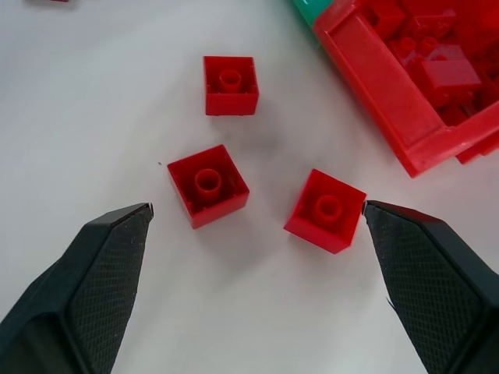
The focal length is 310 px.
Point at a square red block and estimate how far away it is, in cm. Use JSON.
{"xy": [328, 209], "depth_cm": 15.3}
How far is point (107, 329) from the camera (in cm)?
6.9
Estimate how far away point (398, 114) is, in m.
0.172
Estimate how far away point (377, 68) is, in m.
0.179
